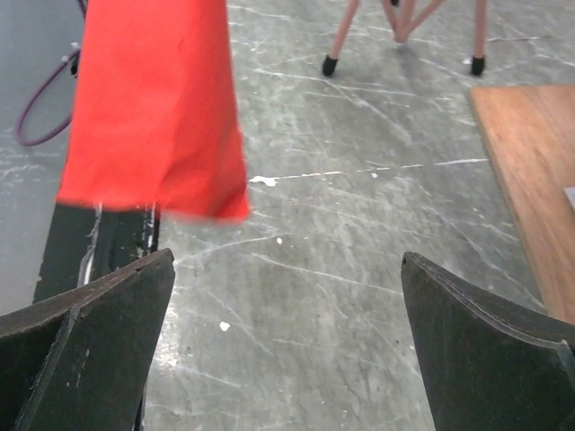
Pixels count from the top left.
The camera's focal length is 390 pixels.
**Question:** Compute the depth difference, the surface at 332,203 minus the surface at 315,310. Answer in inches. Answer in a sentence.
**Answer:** The surface at 332,203 is farther from the camera than the surface at 315,310 by 2.4 inches.

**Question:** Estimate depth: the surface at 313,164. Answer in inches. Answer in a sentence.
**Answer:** Seen from the camera, the surface at 313,164 lies at a depth of 18.9 inches.

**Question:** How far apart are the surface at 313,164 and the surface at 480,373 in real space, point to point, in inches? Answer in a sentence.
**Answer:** As the crow flies, the surface at 313,164 to the surface at 480,373 is 16.1 inches.

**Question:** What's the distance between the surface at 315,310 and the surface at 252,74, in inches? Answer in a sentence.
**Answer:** Taking depth into account, the surface at 315,310 and the surface at 252,74 are 14.0 inches apart.

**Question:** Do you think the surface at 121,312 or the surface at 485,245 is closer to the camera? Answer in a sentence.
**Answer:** For the surface at 121,312 versus the surface at 485,245, closer to the camera is the surface at 121,312.

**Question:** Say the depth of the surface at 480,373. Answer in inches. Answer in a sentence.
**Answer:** Along the camera's viewing axis, the surface at 480,373 is 3.3 inches out.

